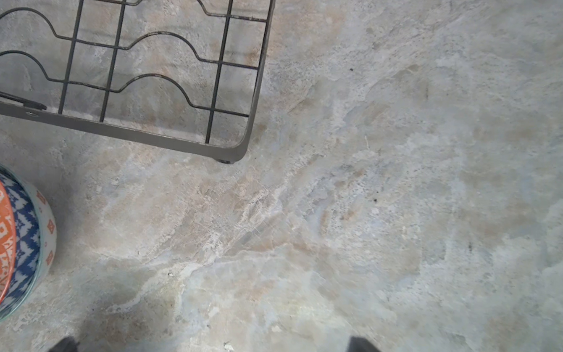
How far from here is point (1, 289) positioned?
18.3 cm

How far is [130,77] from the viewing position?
0.788 ft

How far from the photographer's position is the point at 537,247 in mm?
272

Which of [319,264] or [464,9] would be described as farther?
[464,9]

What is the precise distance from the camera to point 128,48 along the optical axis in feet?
0.750

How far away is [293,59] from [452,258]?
7.95 inches

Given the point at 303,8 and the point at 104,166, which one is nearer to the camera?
the point at 104,166

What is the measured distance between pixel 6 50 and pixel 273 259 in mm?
311

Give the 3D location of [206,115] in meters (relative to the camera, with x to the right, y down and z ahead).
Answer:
(-0.068, -0.050, 0.247)

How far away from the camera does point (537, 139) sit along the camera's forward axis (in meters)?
0.281

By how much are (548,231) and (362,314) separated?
155 mm

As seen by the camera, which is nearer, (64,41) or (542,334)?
(64,41)

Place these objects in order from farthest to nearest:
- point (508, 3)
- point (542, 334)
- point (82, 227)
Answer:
1. point (508, 3)
2. point (542, 334)
3. point (82, 227)

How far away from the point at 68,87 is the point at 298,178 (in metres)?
0.227

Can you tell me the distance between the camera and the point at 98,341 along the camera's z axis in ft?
0.712

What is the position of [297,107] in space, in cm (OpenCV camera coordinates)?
(1.1, -5.5, 25.9)

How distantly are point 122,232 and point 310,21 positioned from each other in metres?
0.242

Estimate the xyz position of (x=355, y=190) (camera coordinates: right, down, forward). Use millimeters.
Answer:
(59, 12, 259)

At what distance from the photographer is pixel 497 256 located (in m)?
0.268

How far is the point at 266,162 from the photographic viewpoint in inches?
9.91

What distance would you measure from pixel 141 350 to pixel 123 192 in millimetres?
133

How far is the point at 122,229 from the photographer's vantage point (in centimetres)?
23.0

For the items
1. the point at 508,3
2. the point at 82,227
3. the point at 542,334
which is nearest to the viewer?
the point at 82,227
